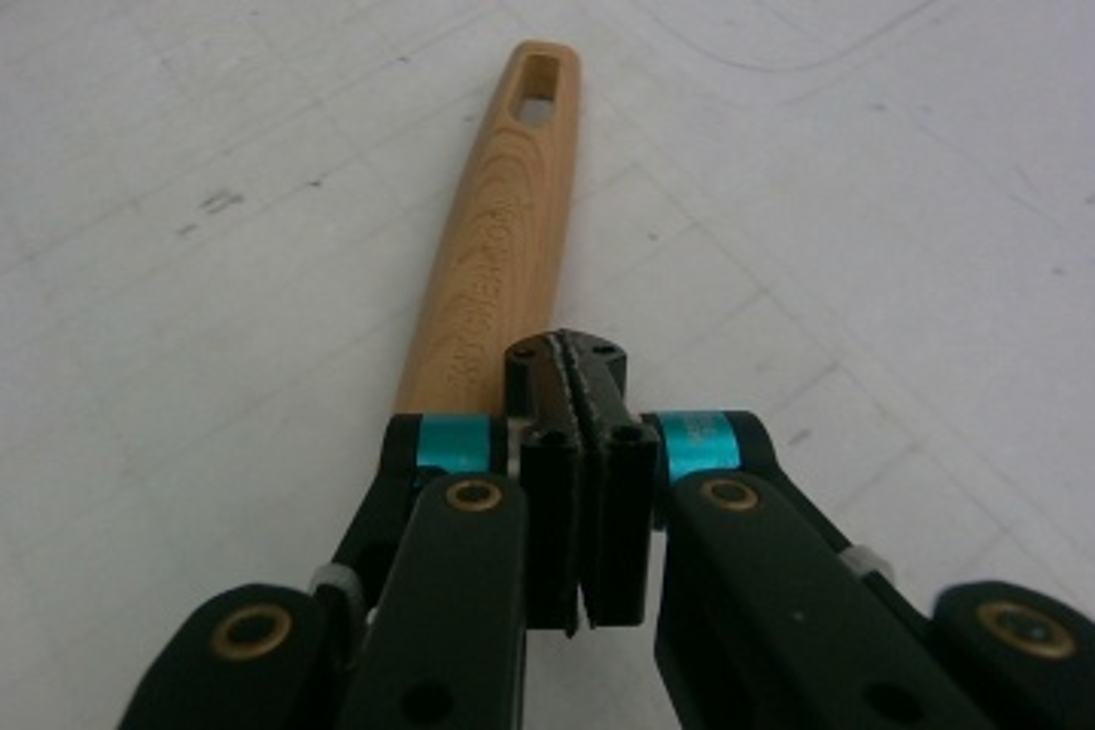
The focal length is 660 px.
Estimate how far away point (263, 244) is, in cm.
14.1
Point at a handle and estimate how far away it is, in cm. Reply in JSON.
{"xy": [491, 253], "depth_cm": 10.9}
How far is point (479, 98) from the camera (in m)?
0.155
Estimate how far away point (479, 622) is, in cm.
5.1
